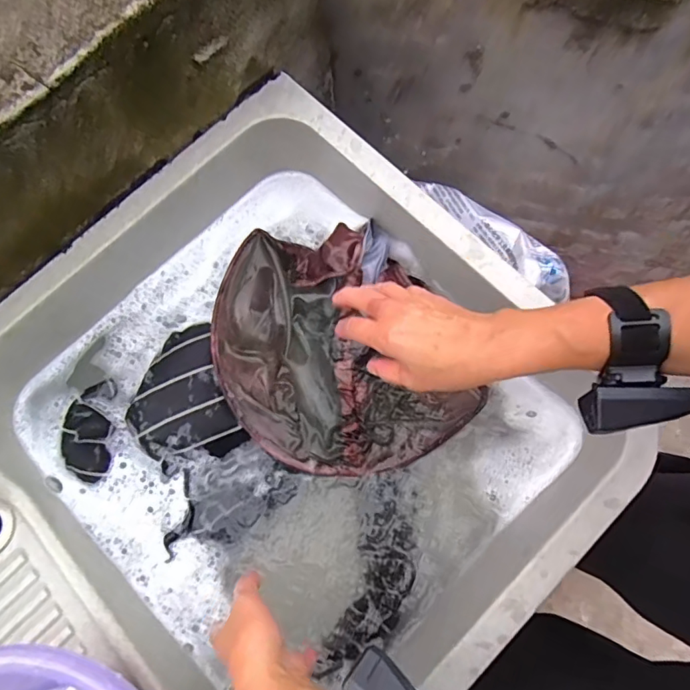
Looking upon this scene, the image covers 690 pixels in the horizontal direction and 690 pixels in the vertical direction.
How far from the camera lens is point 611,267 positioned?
3.334 feet

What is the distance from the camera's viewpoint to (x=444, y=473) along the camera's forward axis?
0.565 metres

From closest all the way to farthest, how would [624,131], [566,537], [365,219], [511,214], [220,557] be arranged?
[566,537], [220,557], [365,219], [624,131], [511,214]

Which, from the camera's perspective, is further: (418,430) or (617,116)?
(617,116)

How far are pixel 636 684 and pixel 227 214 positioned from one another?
69.1 cm

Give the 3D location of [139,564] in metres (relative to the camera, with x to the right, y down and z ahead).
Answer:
(-0.218, 0.233, 0.537)

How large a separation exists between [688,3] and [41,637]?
2.870 feet

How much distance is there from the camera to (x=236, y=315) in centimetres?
58.6

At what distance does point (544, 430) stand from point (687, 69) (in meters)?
0.440

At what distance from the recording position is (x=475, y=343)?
1.193 ft

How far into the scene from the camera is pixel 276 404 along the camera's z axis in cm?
57.9

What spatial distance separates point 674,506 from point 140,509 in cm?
58.5

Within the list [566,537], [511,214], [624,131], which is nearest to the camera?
[566,537]

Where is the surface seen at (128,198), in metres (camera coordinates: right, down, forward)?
(-0.233, -0.157, 0.544)

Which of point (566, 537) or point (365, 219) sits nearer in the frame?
point (566, 537)

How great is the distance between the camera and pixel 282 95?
56.6 cm

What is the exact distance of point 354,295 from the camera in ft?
1.423

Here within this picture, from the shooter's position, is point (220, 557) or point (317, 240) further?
point (317, 240)

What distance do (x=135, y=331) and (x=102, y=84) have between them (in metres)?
0.271

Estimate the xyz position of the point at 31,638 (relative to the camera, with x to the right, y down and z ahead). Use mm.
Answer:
(-298, 278, 480)

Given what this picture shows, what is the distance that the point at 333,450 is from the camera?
1.840 feet

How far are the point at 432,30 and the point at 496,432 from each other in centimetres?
46.1

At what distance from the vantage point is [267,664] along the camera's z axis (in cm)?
34.6
